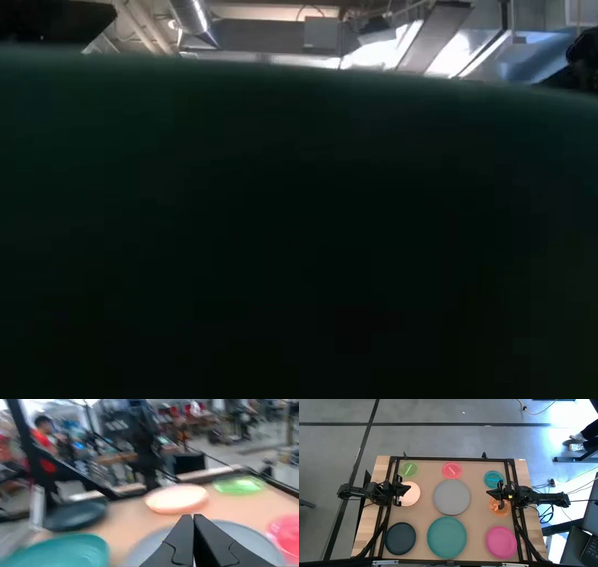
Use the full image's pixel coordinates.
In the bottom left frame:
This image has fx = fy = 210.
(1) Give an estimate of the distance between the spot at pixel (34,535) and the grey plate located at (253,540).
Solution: approximately 57.2 cm
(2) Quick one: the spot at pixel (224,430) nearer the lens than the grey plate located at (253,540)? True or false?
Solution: false
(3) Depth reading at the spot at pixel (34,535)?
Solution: approximately 62.3 cm
